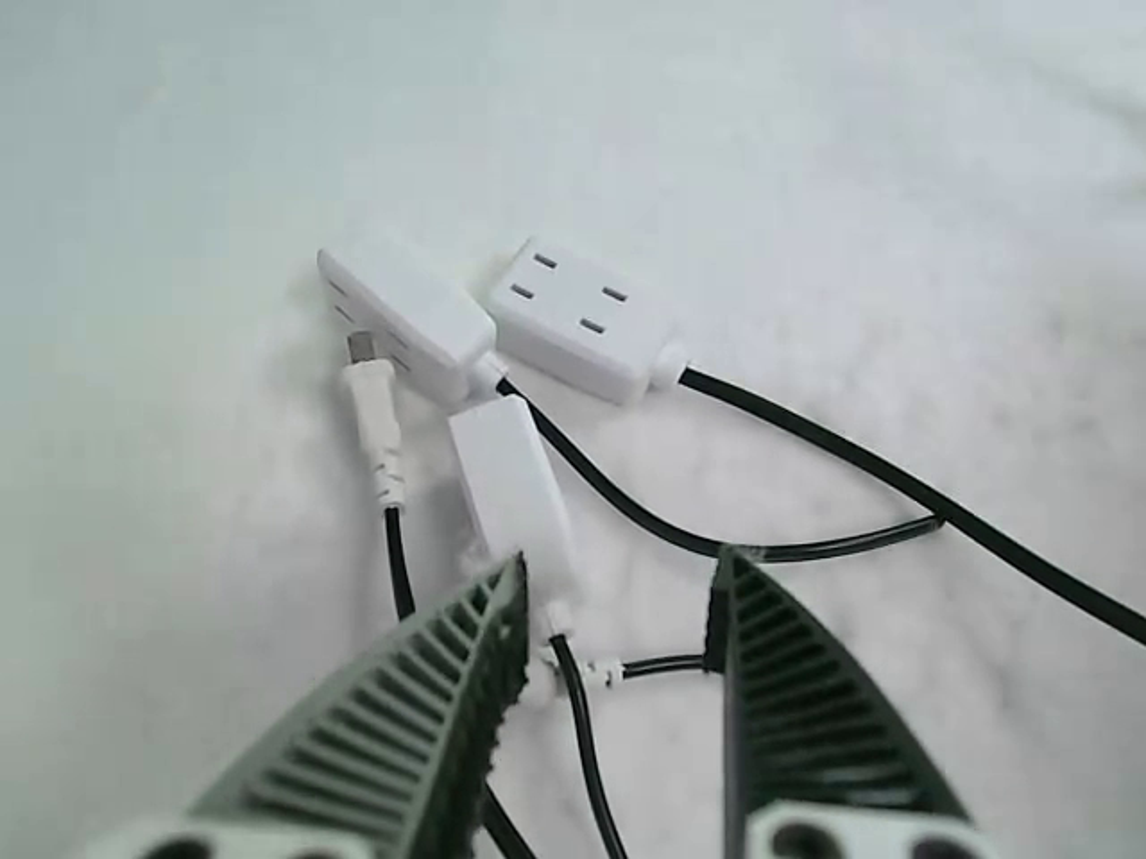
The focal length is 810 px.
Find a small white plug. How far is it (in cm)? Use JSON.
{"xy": [575, 321], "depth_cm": 19.1}
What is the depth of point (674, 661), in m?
0.171
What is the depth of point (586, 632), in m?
0.176
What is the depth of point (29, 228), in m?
0.229
